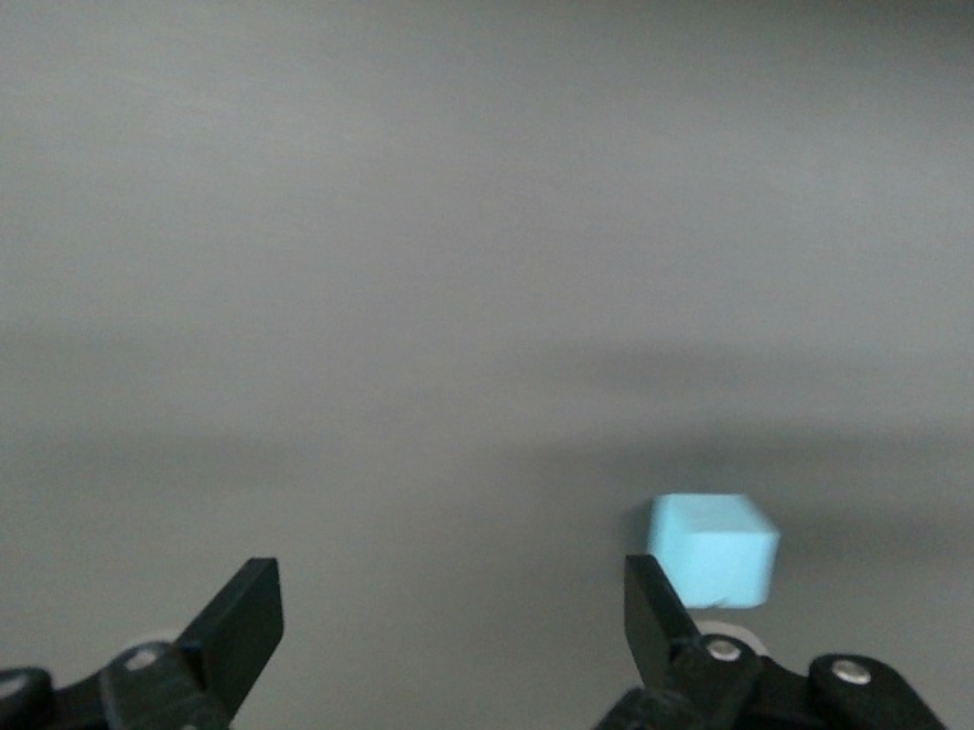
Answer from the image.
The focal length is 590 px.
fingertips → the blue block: 295 millimetres
